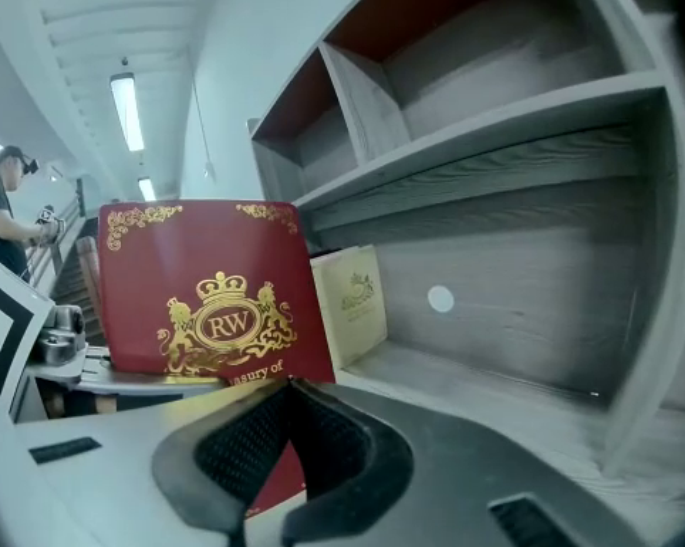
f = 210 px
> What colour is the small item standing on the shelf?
Cream or pale yellow.
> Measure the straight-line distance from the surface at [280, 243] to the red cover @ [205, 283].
7.4 centimetres
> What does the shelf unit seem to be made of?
It seems to be made of wood or a wood-grain board.
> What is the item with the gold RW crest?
It looks like a decorated box or book with a gold crest.
